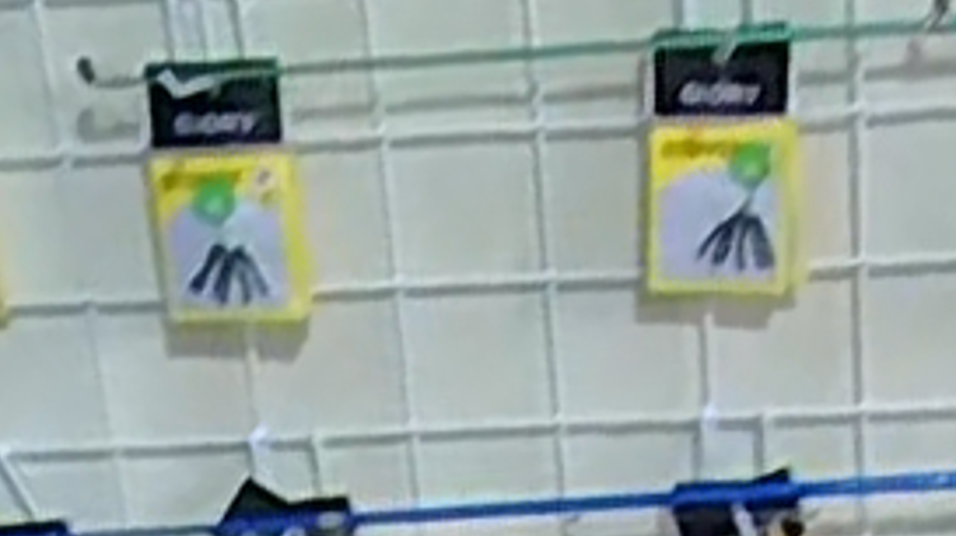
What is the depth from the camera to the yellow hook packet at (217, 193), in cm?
74.2
